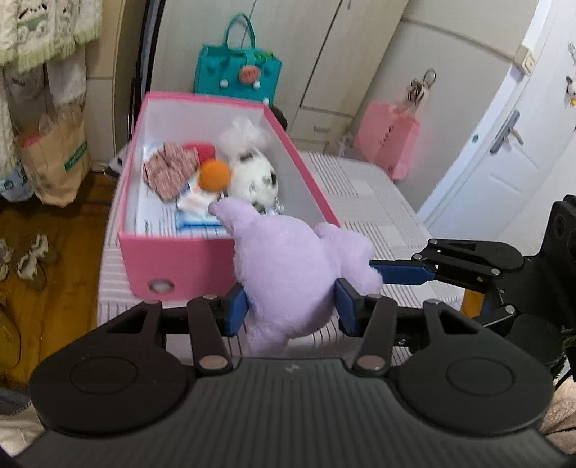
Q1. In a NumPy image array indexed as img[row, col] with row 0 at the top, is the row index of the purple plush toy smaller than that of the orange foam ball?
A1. no

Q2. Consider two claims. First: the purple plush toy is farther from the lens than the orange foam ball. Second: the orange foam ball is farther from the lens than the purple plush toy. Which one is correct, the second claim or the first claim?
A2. the second claim

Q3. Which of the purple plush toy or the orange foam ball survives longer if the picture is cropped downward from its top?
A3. the purple plush toy

